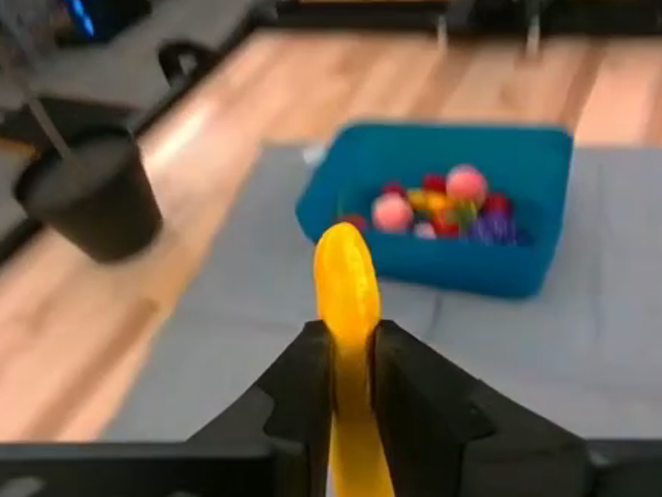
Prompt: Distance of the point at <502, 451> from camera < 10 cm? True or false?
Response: True

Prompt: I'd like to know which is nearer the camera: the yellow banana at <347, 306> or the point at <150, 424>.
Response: The yellow banana at <347, 306>

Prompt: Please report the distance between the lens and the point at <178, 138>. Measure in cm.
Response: 61.6 cm

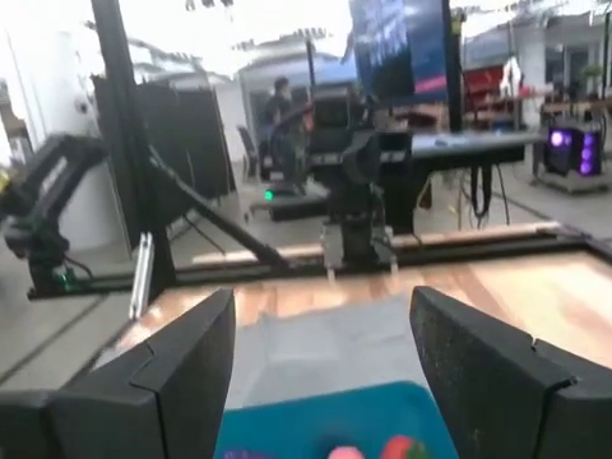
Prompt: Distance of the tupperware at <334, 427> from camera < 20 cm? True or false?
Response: False

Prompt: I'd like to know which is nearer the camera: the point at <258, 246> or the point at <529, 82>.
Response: The point at <258, 246>

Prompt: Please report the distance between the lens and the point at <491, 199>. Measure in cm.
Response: 150.1 cm

